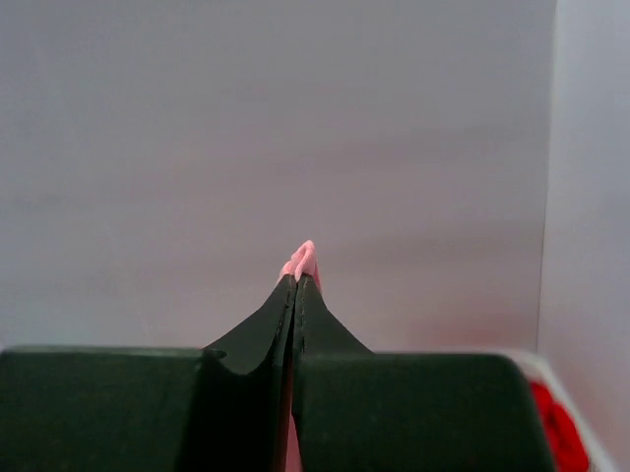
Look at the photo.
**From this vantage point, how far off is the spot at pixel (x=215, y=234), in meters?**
0.744m.

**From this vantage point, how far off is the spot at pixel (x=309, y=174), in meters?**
0.678m.

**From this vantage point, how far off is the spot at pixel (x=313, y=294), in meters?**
0.121m.

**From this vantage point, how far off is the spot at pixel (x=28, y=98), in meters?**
0.684m.

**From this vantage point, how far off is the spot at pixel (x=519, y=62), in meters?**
0.575m.

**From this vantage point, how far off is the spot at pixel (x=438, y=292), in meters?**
0.734m.

